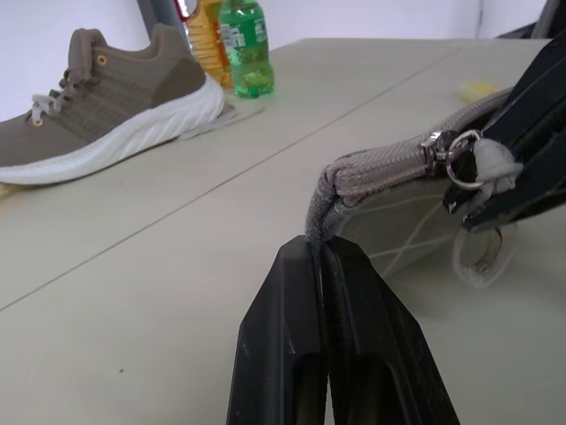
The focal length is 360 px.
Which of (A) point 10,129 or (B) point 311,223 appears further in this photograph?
(A) point 10,129

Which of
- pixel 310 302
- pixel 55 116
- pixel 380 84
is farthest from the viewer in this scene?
pixel 380 84

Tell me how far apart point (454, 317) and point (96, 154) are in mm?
341

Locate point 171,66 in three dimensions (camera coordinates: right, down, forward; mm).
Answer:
(-116, -152, 373)

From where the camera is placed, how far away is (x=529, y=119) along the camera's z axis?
7.7cm

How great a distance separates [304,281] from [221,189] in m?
0.226

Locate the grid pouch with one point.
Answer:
(400, 201)

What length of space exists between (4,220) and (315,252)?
1.111ft

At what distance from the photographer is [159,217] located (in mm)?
270

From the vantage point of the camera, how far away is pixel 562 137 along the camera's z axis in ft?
0.243

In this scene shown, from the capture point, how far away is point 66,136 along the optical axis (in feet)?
1.116

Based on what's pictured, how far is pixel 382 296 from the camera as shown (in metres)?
0.068

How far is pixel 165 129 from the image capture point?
0.384m

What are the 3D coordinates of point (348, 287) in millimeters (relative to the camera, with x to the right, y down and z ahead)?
(12, 14, 69)

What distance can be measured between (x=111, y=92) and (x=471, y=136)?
1.147 feet

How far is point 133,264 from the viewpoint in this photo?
228 millimetres

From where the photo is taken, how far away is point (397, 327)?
6.4cm

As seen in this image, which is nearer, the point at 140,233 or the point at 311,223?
the point at 311,223
